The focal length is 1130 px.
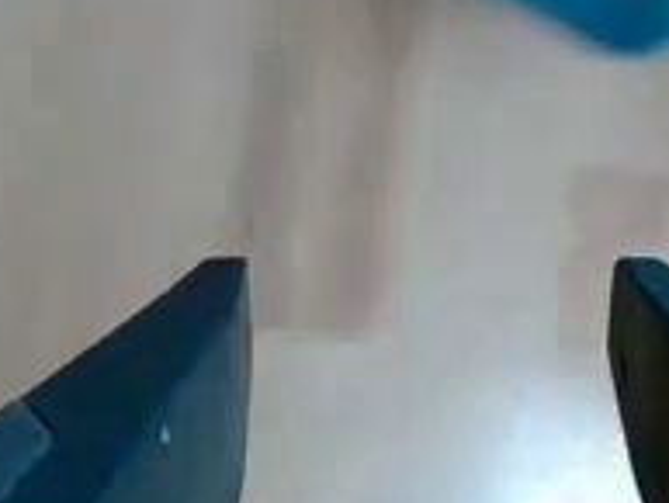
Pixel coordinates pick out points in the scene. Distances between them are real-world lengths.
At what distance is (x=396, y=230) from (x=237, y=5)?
0.044 meters

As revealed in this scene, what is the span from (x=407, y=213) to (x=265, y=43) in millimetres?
37

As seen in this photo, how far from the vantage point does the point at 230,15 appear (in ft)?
0.486

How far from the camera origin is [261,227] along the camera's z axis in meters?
0.155

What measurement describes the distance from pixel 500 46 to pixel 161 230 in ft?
0.231

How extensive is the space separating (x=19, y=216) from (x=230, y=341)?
0.173ft

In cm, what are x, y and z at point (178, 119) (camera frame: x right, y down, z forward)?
(-2.0, -1.7, 14.5)

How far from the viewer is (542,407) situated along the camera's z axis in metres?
0.200

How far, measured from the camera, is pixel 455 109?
0.178 metres

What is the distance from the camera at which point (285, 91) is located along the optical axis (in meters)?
0.156

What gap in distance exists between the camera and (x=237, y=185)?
152mm

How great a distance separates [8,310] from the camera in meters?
0.132

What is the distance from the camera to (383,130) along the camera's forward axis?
0.168 metres

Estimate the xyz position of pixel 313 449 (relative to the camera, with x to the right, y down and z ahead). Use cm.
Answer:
(-0.3, 2.8, 16.6)

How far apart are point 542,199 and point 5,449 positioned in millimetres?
139

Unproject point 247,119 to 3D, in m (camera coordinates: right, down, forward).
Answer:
(-0.012, -0.018, 0.152)

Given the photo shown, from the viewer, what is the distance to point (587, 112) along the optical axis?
20.1 centimetres
